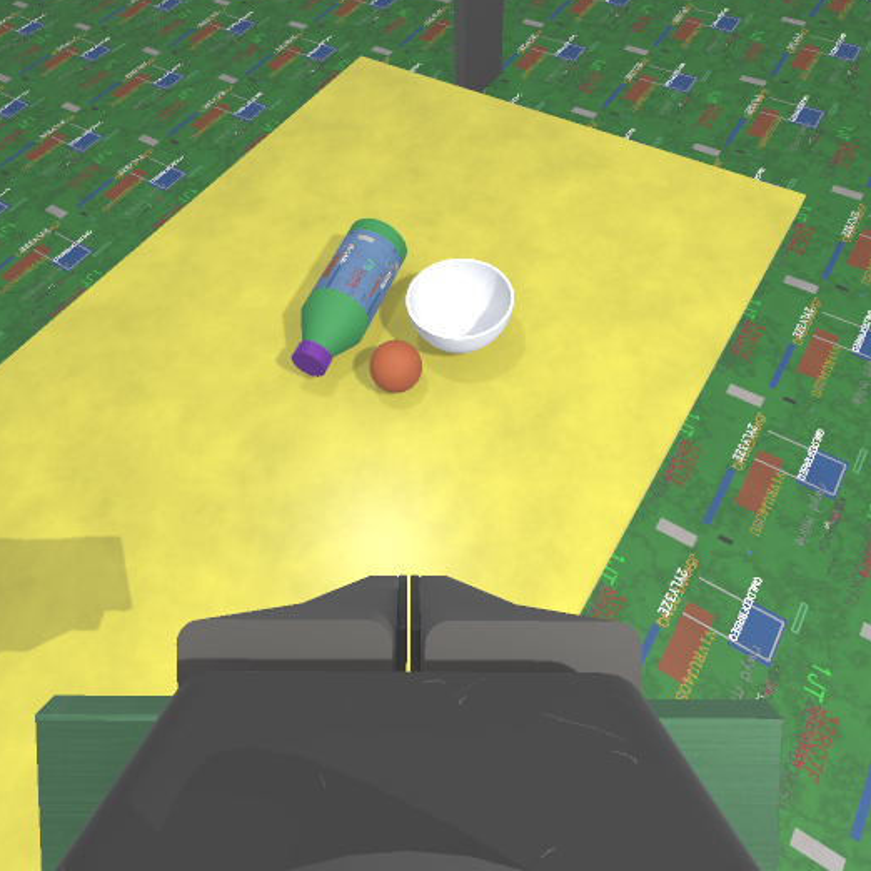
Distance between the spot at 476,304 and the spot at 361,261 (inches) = 4.2
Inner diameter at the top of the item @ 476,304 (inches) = 3.2
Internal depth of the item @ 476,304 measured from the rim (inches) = 1.7
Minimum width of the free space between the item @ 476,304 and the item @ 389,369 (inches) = 0.4
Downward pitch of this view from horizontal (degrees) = 59
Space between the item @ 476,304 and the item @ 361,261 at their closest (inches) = 1.1
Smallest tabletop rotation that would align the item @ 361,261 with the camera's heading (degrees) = 24
